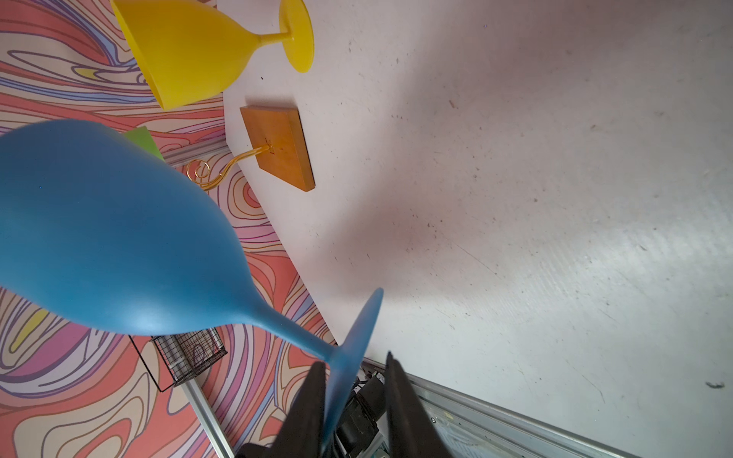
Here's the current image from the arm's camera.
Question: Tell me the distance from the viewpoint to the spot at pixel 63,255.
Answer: Roughly 9.5 cm.

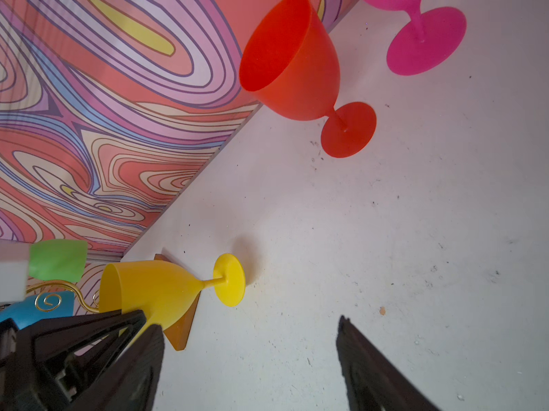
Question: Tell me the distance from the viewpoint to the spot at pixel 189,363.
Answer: Roughly 42.9 cm.

